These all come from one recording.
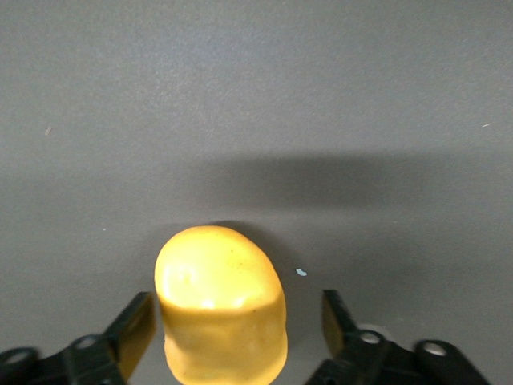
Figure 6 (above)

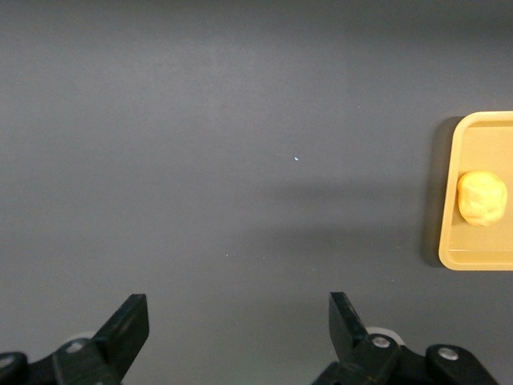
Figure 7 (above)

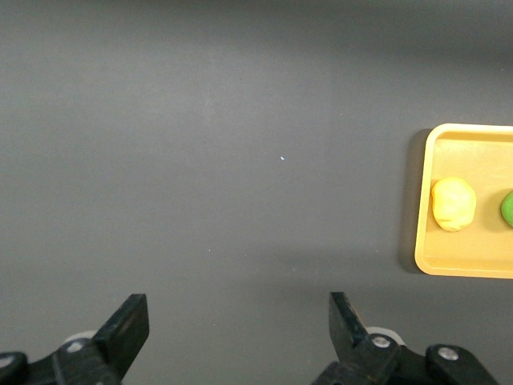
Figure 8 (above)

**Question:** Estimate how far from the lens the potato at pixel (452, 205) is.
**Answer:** 510 mm

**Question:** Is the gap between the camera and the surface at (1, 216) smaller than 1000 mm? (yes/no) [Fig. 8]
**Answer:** Yes

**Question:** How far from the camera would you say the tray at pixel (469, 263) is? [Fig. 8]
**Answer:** 558 mm

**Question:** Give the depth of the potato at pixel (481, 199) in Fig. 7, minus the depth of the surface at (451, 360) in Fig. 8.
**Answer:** 384 mm

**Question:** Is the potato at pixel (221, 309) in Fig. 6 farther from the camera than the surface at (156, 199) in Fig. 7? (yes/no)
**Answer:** No

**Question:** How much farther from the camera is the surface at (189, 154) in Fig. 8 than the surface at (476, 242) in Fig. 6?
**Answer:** 383 mm

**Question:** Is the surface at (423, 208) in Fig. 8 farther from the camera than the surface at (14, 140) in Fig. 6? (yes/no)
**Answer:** Yes

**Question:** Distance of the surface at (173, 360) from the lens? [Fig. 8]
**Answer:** 599 mm

